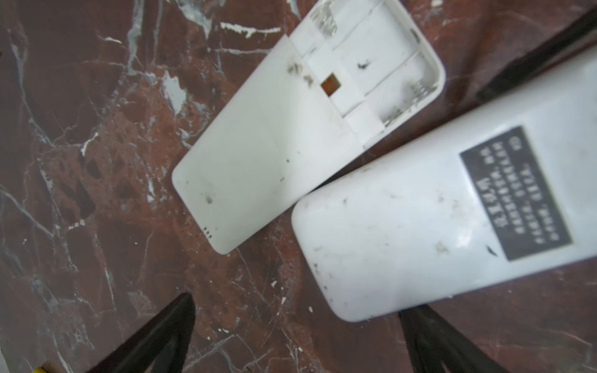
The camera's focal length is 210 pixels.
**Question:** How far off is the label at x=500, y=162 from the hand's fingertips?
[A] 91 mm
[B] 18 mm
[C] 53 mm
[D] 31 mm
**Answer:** A

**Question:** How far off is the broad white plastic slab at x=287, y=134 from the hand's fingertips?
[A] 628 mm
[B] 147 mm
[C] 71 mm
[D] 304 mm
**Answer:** C

